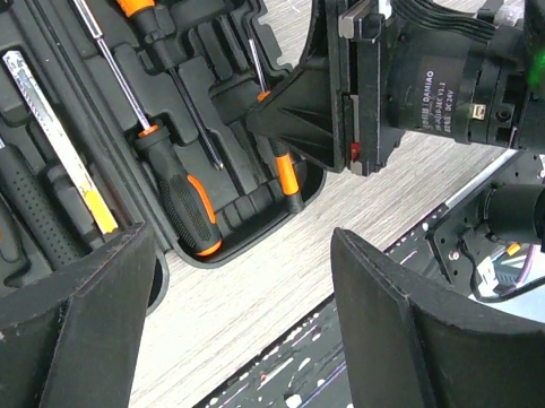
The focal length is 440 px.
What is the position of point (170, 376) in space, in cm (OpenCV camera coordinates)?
(-7.9, 13.2, 34.1)

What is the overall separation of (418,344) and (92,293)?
6.3 centimetres

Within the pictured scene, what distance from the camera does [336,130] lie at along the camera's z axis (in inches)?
9.19

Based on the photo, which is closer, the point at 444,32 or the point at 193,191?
the point at 444,32

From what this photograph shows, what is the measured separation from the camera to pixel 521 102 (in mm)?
183

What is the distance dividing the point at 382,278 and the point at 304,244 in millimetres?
296

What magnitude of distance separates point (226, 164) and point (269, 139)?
42 millimetres

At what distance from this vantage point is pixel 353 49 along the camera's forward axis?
0.203 m

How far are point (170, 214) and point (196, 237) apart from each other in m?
0.025

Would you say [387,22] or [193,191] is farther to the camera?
[193,191]

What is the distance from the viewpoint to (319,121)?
0.840 ft

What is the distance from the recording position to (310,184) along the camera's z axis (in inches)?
14.42

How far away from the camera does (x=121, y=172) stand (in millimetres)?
285

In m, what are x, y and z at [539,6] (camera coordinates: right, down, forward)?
(0.073, -0.054, 0.122)

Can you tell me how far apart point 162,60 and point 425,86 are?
0.181 m

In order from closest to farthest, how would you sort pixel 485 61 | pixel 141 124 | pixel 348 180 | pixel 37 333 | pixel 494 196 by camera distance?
pixel 37 333
pixel 485 61
pixel 141 124
pixel 348 180
pixel 494 196

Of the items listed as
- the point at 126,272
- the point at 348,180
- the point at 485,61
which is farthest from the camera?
the point at 348,180

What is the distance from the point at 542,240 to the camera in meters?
0.433

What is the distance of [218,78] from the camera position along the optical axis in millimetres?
322

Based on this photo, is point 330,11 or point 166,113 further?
point 166,113

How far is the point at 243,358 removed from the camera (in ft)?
1.219

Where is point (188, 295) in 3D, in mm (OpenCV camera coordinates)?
(-66, 71, 344)

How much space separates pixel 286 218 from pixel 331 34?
0.170 m
